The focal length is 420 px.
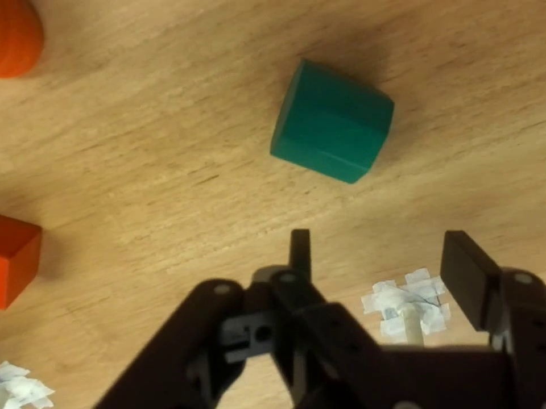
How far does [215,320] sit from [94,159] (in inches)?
5.04

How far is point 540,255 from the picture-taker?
8.44 inches

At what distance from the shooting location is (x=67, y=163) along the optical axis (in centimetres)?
20.2

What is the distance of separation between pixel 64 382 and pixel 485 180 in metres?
0.274

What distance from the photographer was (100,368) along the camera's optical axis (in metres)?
0.263

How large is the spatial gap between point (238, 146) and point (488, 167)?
0.119 meters

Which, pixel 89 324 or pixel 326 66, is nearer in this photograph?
pixel 326 66

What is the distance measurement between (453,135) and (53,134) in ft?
0.595

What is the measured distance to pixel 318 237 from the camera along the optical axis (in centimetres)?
21.5

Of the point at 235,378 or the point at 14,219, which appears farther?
the point at 14,219

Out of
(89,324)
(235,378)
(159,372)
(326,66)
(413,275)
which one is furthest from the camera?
(89,324)

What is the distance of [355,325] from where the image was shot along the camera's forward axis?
0.094 meters

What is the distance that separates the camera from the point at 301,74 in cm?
15.4

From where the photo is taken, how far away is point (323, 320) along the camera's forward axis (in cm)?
9.6

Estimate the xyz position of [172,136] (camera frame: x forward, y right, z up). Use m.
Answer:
(0.193, -0.045, 0.031)

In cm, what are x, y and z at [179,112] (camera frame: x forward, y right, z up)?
(18.8, -4.1, 4.1)

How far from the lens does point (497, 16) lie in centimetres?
16.4

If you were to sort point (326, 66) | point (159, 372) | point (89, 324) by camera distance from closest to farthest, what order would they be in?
point (159, 372), point (326, 66), point (89, 324)

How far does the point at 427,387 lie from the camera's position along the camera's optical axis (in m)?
0.080

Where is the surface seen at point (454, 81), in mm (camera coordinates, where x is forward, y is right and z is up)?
(176, 79, 53)

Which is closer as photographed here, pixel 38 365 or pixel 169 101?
pixel 169 101

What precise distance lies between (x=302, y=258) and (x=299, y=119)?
5.0cm

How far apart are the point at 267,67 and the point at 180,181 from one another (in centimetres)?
6.8
